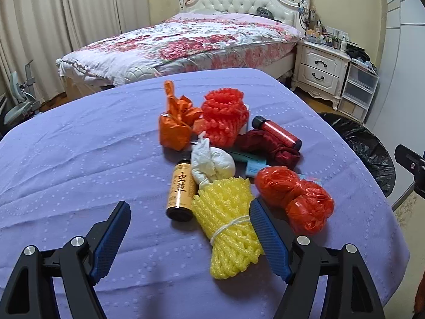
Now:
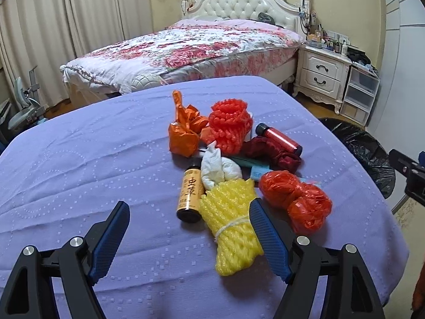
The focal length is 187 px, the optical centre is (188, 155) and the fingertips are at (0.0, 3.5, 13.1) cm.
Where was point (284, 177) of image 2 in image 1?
[282, 174]
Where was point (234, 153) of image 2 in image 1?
[228, 146]
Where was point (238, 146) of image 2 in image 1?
[232, 138]
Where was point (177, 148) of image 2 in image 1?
[167, 141]
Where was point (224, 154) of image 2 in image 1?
[217, 145]
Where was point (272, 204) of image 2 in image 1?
[269, 202]
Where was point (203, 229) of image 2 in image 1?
[194, 229]
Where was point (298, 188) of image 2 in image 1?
[297, 186]
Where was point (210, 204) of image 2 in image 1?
[207, 202]
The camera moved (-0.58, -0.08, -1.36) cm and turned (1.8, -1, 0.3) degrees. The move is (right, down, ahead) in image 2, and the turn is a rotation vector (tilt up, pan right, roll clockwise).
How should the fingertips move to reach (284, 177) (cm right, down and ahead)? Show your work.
Match in image 1: (282, 174)
Lens distortion: too large to triangulate
Estimated depth ≈ 15.1 cm
Right of the camera ≈ 8.6 cm
Down from the camera ≈ 2.0 cm
Offset = (right, down, depth) - fingertips = (8.6, 2.0, 15.1) - (0.0, 3.5, 13.1) = (8.6, -1.5, 2.0) cm
Between the fingers? no
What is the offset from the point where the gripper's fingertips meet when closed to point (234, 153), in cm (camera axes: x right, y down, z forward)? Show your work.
Match in image 1: (228, 146)
Lens distortion: small
Corrected for the turn = (228, 146) rotated by (-1.8, 1, -0.3) degrees = (231, 152)
Parallax in x = 231 - 234 = -3 px, too small to triangulate
Estimated depth ≈ 19.4 cm
Right of the camera = (x - centre x) × depth / focal length = (234 - 188) × 19.4 / 187 = 4.8 cm
Down from the camera = (y - centre y) × depth / focal length = (153 - 155) × 19.4 / 187 = -0.2 cm
Offset = (right, down, depth) - fingertips = (4.8, -0.2, 19.4) - (0.0, 3.5, 13.1) = (4.8, -3.7, 6.3) cm
Between the fingers? no
